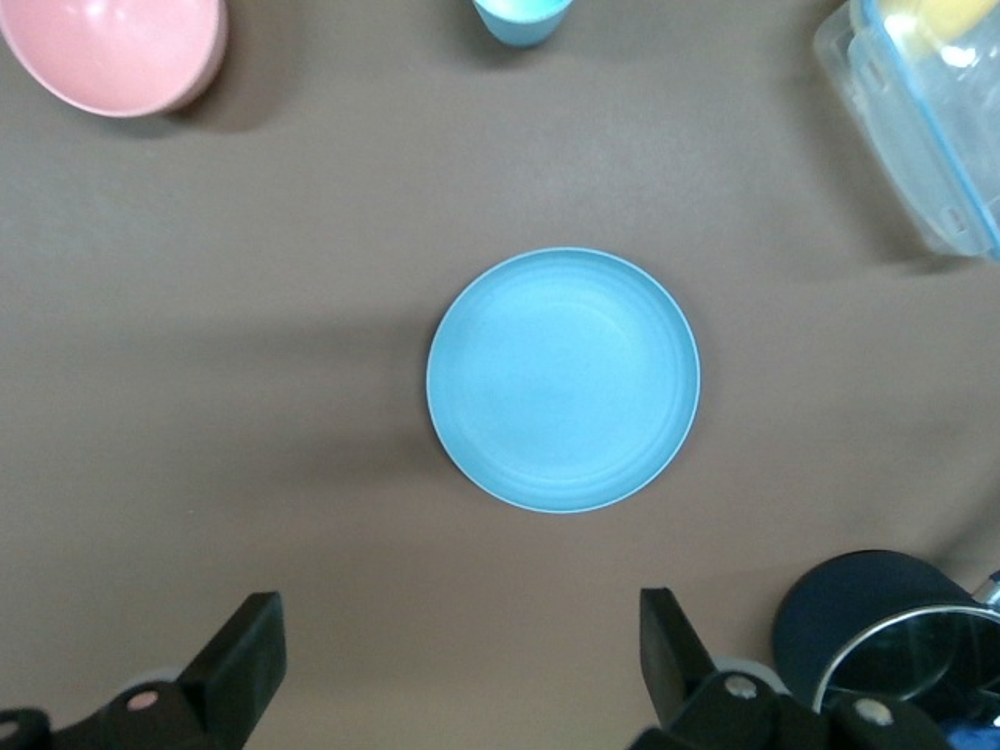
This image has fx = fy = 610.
For the fingers to point right at the dark round container @ <875, 625>, the wrist-cam view says move down.
To be in line with the dark round container @ <875, 625>, the fingertips should slide 26.5 centimetres right.
Along the tool axis, the dark round container @ <875, 625> sits beyond the tool tip by 22.5 centimetres.
